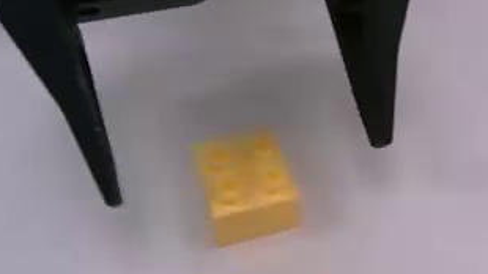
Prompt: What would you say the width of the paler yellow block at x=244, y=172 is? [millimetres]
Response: Around 33 millimeters across.

